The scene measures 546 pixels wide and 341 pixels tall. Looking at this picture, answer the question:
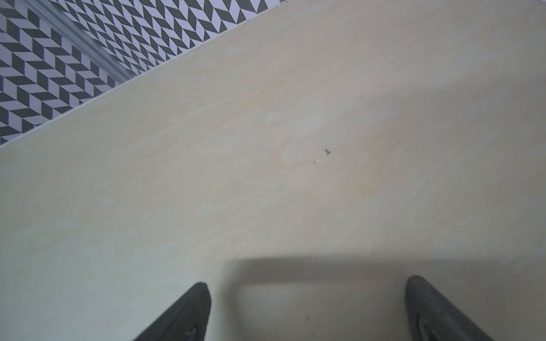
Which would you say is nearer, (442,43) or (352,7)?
(442,43)

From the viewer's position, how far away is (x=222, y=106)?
0.167 meters

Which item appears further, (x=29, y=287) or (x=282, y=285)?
(x=29, y=287)

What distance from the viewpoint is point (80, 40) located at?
573 millimetres

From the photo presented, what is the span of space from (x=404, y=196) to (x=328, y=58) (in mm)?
106

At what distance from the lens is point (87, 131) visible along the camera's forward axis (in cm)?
20.0

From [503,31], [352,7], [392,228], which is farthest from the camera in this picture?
[352,7]

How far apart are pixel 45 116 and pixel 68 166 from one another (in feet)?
1.811

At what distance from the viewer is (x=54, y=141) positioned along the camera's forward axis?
0.207 m

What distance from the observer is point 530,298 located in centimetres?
7.8

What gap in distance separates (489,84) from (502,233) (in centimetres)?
7.7

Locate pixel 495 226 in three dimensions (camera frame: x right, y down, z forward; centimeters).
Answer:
(9.6, 2.2, 8.8)

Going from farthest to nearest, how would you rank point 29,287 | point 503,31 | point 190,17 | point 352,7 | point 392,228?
1. point 190,17
2. point 352,7
3. point 29,287
4. point 503,31
5. point 392,228

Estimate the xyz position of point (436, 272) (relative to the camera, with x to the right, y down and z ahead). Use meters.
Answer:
(0.070, 0.040, 0.089)

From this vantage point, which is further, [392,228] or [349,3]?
[349,3]

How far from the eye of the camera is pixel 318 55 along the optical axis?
16.0 cm

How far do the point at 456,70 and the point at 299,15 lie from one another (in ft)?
0.434

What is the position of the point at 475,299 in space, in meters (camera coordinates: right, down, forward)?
(0.081, 0.048, 0.083)

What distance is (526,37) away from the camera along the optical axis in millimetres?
115

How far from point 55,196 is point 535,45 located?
0.333 m

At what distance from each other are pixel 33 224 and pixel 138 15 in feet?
1.431

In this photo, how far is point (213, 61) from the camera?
196 mm

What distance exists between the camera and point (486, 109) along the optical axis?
0.106 meters
